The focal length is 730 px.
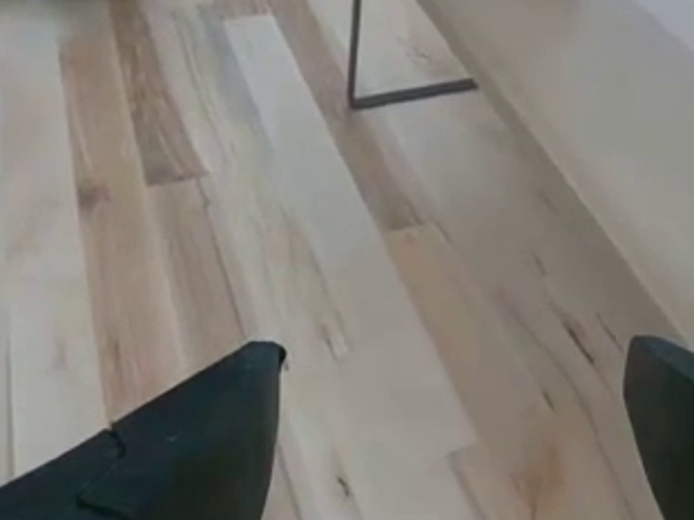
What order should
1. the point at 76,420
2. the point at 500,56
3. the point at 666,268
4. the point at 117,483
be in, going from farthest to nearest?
the point at 76,420, the point at 500,56, the point at 666,268, the point at 117,483

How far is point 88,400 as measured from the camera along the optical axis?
1.242ft

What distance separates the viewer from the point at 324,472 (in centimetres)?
35.7

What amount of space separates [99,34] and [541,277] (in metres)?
0.402

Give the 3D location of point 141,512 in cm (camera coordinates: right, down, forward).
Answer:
(-1.7, 2.1, 6.2)

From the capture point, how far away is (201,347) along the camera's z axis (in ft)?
1.316

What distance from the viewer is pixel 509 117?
0.315 metres

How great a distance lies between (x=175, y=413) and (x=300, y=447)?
0.968ft

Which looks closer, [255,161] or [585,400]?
[585,400]

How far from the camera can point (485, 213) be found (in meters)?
0.473

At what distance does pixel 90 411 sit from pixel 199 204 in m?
0.152

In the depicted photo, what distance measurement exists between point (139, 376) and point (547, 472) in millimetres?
216

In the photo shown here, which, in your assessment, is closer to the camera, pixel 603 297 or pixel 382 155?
pixel 603 297

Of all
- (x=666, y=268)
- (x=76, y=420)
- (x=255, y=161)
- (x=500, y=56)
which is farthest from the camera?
(x=255, y=161)

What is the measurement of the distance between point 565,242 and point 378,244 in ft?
0.397

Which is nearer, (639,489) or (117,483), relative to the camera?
(117,483)

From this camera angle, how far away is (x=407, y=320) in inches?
16.40

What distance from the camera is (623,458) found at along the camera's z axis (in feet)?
1.194

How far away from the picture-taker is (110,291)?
1.392 ft

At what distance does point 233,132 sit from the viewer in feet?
1.693

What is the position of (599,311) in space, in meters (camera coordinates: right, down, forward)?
(0.150, 0.030, 0.423)

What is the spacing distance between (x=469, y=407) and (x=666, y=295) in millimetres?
159

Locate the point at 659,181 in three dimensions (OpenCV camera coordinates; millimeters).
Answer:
(125, -31, 282)
